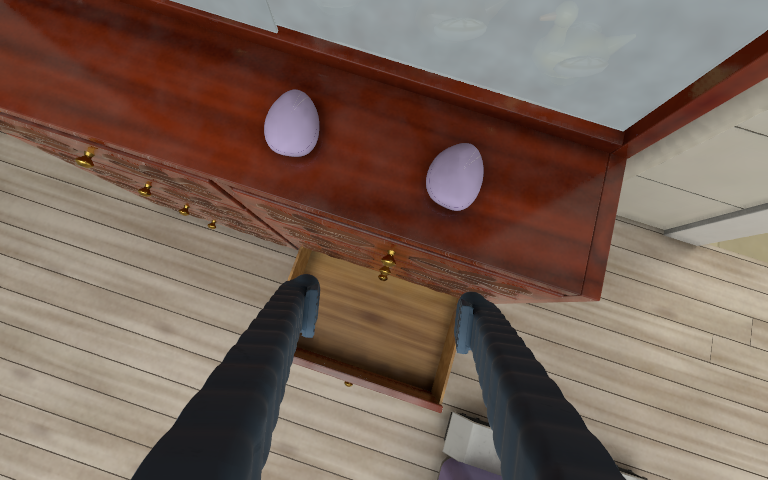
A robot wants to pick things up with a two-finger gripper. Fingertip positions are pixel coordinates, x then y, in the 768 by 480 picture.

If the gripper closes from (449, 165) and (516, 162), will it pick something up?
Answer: No

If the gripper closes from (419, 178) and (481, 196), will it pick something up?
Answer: Yes

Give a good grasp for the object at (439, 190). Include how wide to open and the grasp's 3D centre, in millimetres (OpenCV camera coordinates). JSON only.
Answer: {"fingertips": [[423, 163], [483, 199]], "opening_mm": 90, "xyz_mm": [89, -76, 436]}

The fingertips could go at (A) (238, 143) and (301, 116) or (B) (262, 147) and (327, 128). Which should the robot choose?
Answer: B

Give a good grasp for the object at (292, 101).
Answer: [[260, 129], [328, 129]]

